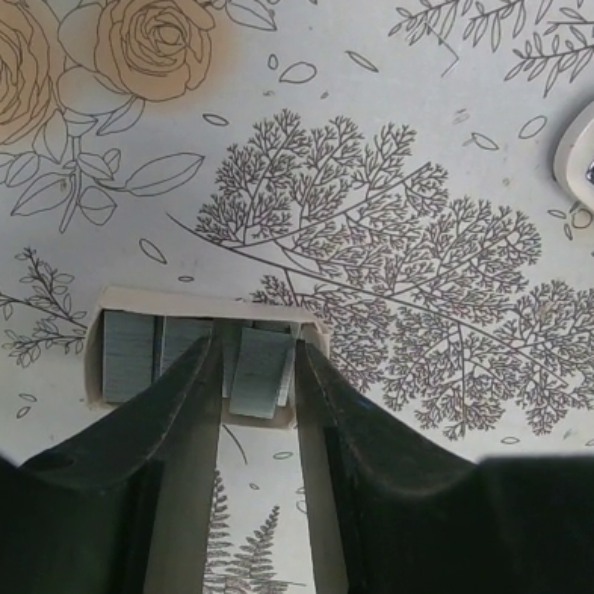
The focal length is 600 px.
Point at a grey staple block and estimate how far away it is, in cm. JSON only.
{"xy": [129, 333], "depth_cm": 15.5}
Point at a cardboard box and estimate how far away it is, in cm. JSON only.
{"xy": [118, 298], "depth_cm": 15.5}
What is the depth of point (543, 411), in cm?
17.9
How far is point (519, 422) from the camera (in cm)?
18.0
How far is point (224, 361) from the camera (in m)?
0.16
